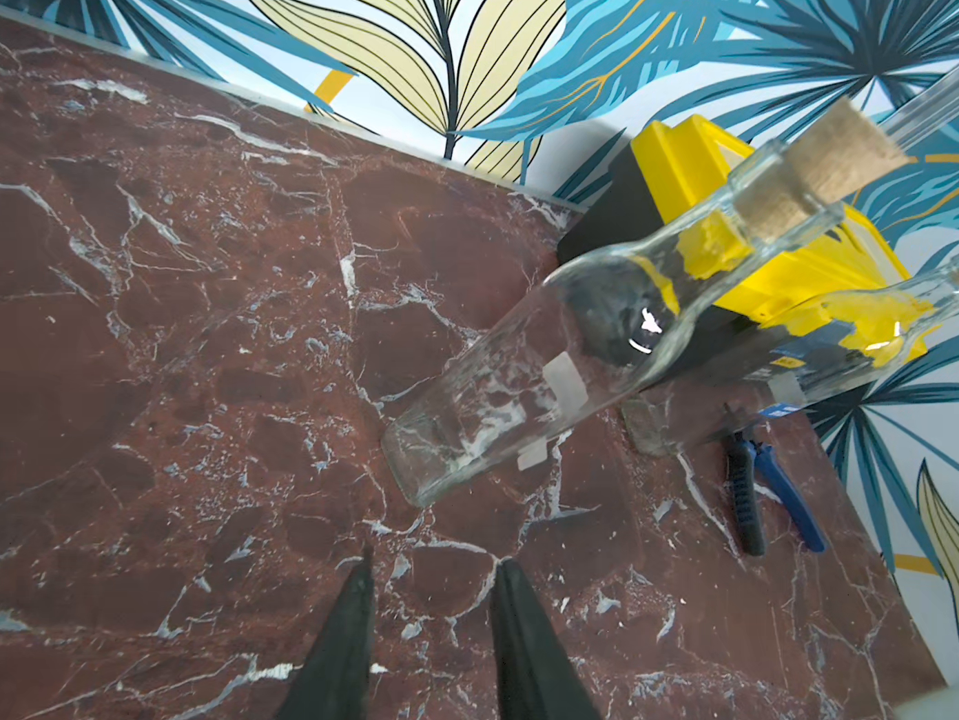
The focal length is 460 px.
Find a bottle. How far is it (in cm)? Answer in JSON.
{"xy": [589, 339], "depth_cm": 17.9}
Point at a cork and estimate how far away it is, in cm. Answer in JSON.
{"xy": [842, 152], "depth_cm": 12.4}
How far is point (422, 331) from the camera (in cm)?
38.2
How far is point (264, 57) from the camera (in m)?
0.425
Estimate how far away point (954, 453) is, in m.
0.538
